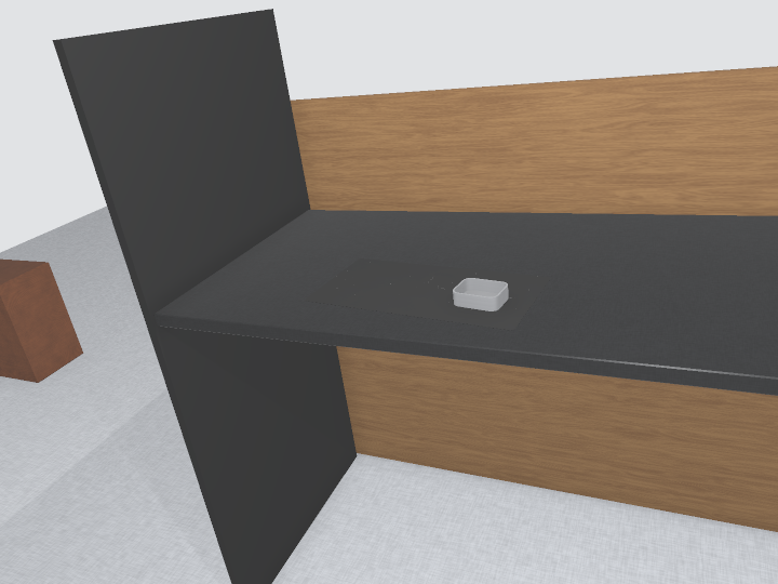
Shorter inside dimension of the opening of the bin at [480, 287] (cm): 6cm
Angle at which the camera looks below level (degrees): 25°
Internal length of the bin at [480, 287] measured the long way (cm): 8cm
